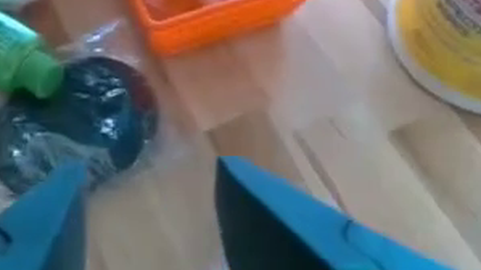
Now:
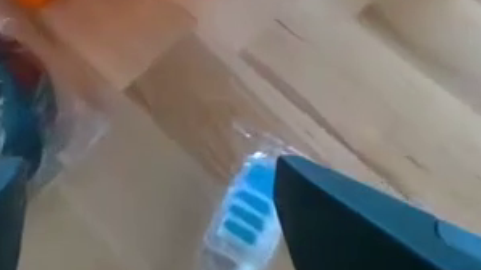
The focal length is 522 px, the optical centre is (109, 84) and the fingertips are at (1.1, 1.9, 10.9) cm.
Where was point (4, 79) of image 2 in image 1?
[127, 99]
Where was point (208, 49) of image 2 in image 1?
[272, 123]
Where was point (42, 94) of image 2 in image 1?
[149, 116]
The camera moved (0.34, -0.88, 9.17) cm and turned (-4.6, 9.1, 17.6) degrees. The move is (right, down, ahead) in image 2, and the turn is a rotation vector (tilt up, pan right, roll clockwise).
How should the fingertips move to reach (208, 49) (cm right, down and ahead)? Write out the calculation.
In image 1: (272, 123)
Lens distortion: small
Without the rotation = (272, 123) rotated by (4.6, -9.1, -17.6) degrees = (184, 44)
Shift in x = 184 − 208 = -24 px
Pixels from centre = 184 − 109 = 75 px
Depth = (focal length × move right − pixels from centre × move ahead) ÷ shift = (522 × 0.34 − 75 × 9.17) ÷ (-24) = (177.48 − 687.75) ÷ (-24) = -510.27 ÷ (-24) = 21.3 cm
Right of the camera = (x − centre x) × depth ÷ focal length = (208 − 109) × 21.3 ÷ 522 = 4.0 cm
Down from the camera = (y − centre y) × depth ÷ focal length = (49 − 84) × 21.3 ÷ 522 = -1.4 cm
From the fingertips = (right, down, depth) − fingertips = (4.0, -1.4, 21.3) − (1.1, 1.9, 10.9) = (2.9, -3.3, 10.4) cm
Would closing now pinch that exact spot? no
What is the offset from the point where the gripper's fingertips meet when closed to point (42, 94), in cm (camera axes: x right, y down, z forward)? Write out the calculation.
In image 1: (149, 116)
Lens distortion: small
Without the rotation = (149, 116) rotated by (4.6, -9.1, -17.6) degrees = (69, 74)
Shift in x = 69 − 42 = 27 px
Pixels from centre = 69 − 109 = -40 px
Depth = (focal length × move right − pixels from centre × move ahead) ÷ shift = (522 × 0.34 − (-40) × 9.17) ÷ 27 = (177.48 − (-366.8)) ÷ 27 = 544.28 ÷ 27 = 20.2 cm
Right of the camera = (x − centre x) × depth ÷ focal length = (42 − 109) × 20.2 ÷ 522 = -2.6 cm
Down from the camera = (y − centre y) × depth ÷ focal length = (94 − 84) × 20.2 ÷ 522 = 0.4 cm
From the fingertips = (right, down, depth) − fingertips = (-2.6, 0.4, 20.2) − (1.1, 1.9, 10.9) = (-3.7, -1.5, 9.3) cm
Would closing now pinch that exact spot? no
